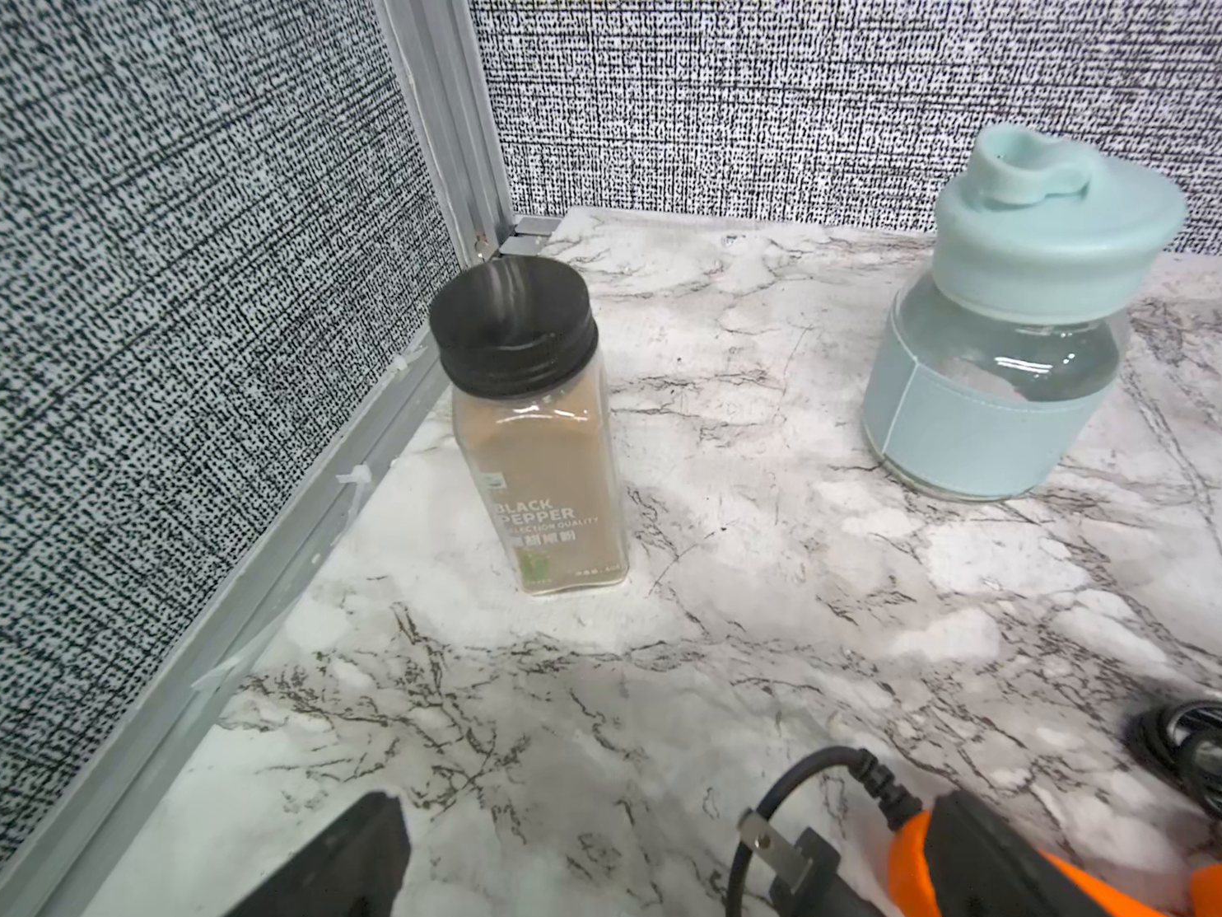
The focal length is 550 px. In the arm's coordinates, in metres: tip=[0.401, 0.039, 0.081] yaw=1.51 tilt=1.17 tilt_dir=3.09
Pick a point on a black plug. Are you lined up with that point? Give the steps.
Black plug: at (810, 894)
Where the gripper would land if lowered straight down: (661, 889)
Error right in the image ≈ 0.034 m
Error up in the image ≈ -0.006 m
Image right, in the arm's axes = (cos(yaw), sin(yaw)) = (cos(1.51), sin(1.51)) = (0.061, 0.998)
Image up, in the arm's axes = (-sin(yaw), cos(yaw)) = (-0.998, 0.061)
Move = error right · image right + error up · image up = 0.034 · (0.061, 0.998) + (-0.006) · (-0.998, 0.061) = (0.008, 0.034) m
Goal = tip + move = (0.401, 0.039) + (0.008, 0.034) = (0.409, 0.073) m
Length of the move = √(0.008² + 0.034²) = 0.035 m
Lined up (within 0.02 m)? 0.035 ≥ 0.02, so no
